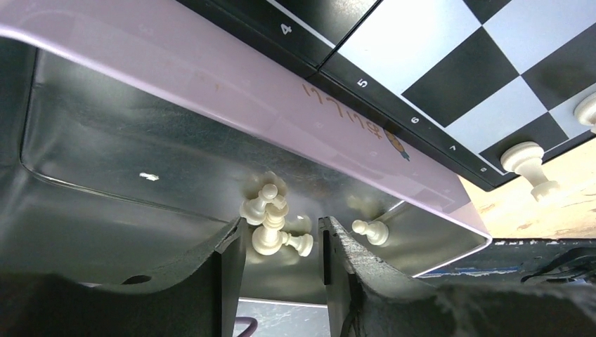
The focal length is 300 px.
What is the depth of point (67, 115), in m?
0.114
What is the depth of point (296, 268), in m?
0.208
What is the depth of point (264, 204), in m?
0.167
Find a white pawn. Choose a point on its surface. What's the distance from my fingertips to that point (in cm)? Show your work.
Where the fingertips would meet: at (286, 222), depth ≈ 14.8 cm
White pawn: at (375, 229), depth ≈ 19.5 cm
Ahead = object depth − fingertip depth = 19.5 − 14.8 = 4.7 cm
Right of the fingertips ≈ 5.5 cm
Down from the fingertips ≈ 1.3 cm
Distance = √(ahead² + right² + down²) = √(4.7² + 5.5² + 1.3²) = 7.4 cm
